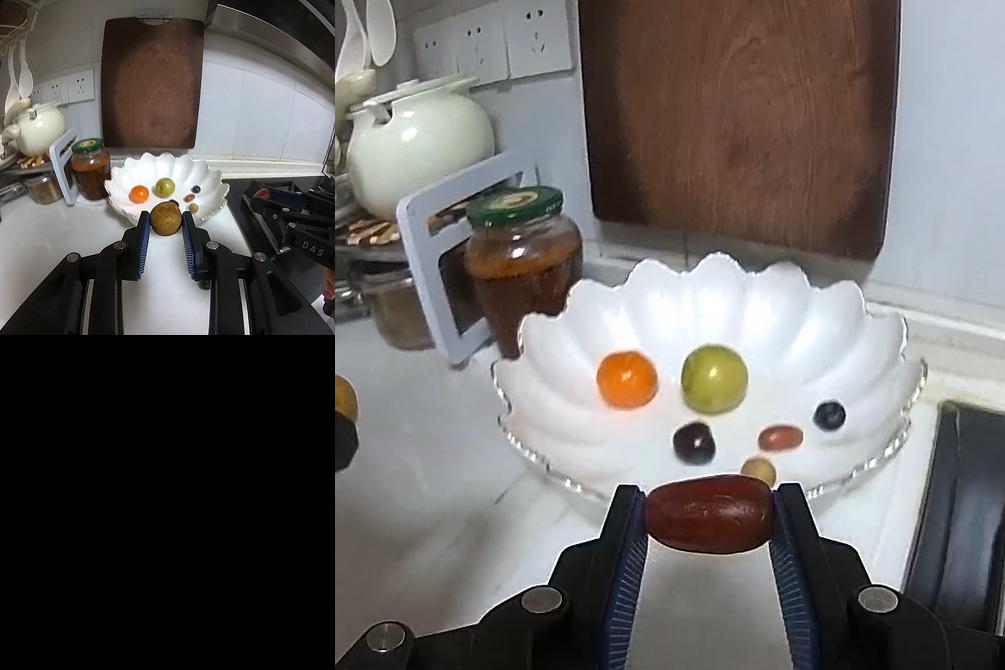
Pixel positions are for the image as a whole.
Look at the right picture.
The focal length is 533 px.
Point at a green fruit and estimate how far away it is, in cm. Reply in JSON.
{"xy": [713, 377], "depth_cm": 36.3}
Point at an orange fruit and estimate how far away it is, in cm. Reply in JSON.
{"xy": [627, 377], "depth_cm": 38.0}
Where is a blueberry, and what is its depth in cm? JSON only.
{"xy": [830, 415], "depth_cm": 35.7}
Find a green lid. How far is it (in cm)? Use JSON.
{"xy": [516, 206], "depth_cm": 39.3}
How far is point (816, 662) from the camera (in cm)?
7.0
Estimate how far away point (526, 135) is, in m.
0.513
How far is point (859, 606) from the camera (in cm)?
7.5
